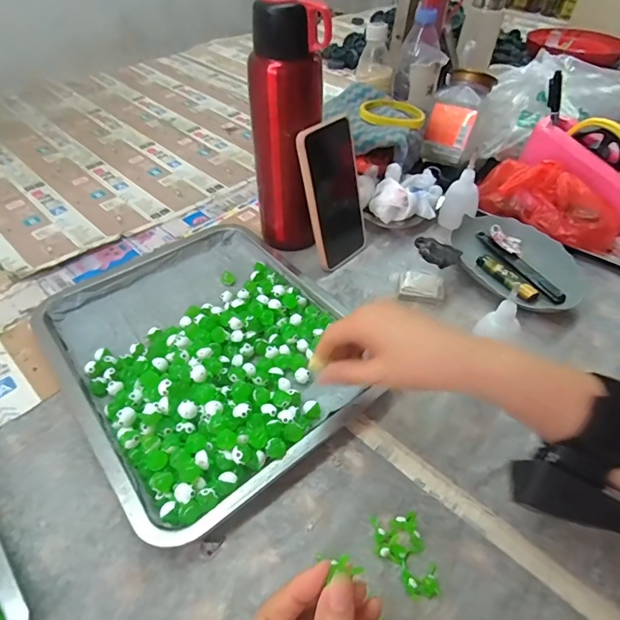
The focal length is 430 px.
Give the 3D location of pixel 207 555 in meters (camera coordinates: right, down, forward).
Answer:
(-0.073, 0.176, 0.308)

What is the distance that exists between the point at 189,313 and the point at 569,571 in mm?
388

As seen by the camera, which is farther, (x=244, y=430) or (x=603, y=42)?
(x=603, y=42)

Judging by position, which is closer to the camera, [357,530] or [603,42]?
[357,530]

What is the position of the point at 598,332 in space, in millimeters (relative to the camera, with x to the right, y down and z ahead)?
(304, 24, 453)

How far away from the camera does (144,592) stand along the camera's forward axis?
292mm

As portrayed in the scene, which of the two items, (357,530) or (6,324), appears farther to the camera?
(6,324)

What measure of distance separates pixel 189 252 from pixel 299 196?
0.500 feet

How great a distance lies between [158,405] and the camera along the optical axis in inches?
13.92

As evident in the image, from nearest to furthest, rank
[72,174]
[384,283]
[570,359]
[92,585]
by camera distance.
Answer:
[92,585]
[570,359]
[384,283]
[72,174]

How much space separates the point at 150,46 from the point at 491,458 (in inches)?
90.79

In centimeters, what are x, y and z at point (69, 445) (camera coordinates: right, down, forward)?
(-20.1, 11.4, 35.9)

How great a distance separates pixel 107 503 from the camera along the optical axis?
1.073ft

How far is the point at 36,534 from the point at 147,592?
0.10 m

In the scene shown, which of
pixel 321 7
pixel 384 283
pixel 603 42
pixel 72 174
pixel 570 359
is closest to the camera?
pixel 321 7

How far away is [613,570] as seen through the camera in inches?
11.89

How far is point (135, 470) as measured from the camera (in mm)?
338

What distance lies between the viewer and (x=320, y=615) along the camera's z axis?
8.10 inches

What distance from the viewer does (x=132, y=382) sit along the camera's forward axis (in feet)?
1.30

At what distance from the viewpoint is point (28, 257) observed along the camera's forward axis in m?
0.54

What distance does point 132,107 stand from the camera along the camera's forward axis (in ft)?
2.72

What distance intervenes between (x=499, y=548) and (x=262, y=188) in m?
0.42

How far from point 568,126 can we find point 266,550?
2.049ft
